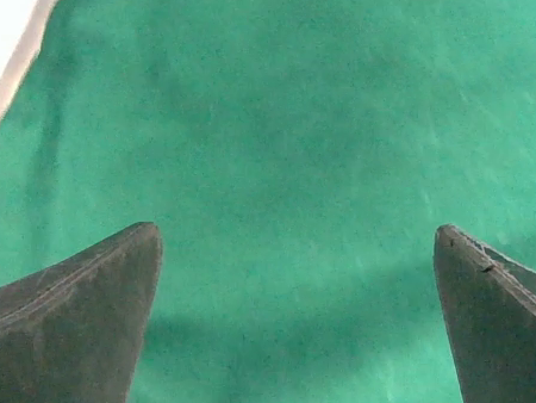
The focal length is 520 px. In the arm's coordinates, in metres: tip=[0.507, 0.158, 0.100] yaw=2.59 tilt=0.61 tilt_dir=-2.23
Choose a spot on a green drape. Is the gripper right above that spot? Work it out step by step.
Green drape: at (355, 63)
Where the gripper would land: (289, 161)
Error right in the image ≈ 0.028 m
Error up in the image ≈ 0.042 m
Image right, in the arm's axes = (cos(yaw), sin(yaw)) = (cos(2.59), sin(2.59)) = (-0.852, 0.524)
Image up, in the arm's axes = (-sin(yaw), cos(yaw)) = (-0.524, -0.852)
Move = error right × image right + error up × image up = 0.028 × (-0.852, 0.524) + 0.042 × (-0.524, -0.852) = (-0.046, -0.021) m
Goal = tip + move = (0.507, 0.158) + (-0.046, -0.021) = (0.461, 0.137) m
Distance to move = √((-0.046)² + (-0.021)²) = 0.051 m
Lined up (within 0.02 m)? 0.051 ≥ 0.02, so no
